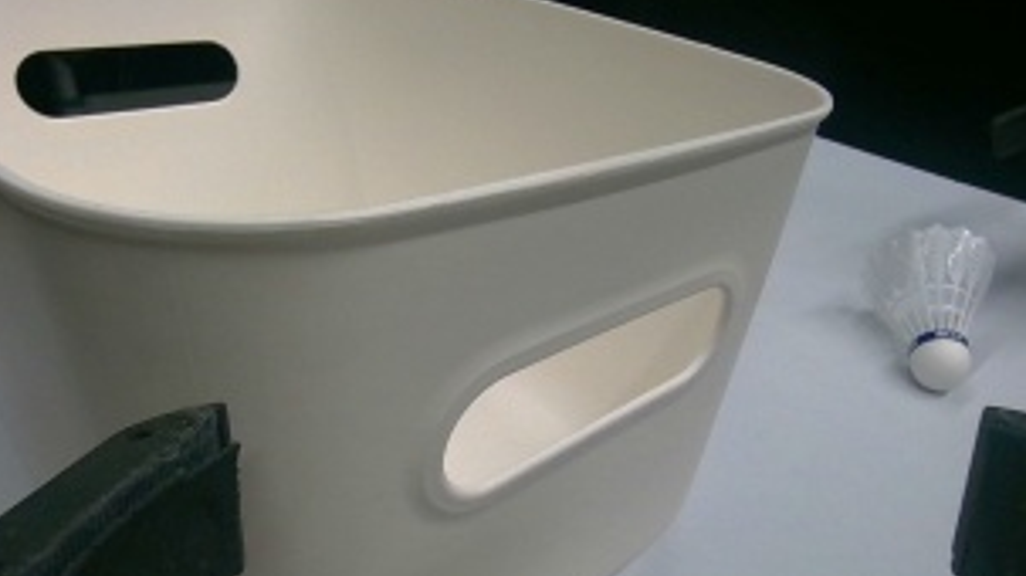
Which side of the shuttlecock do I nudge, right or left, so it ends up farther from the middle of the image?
left
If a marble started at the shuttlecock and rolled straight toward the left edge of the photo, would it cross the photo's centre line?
yes
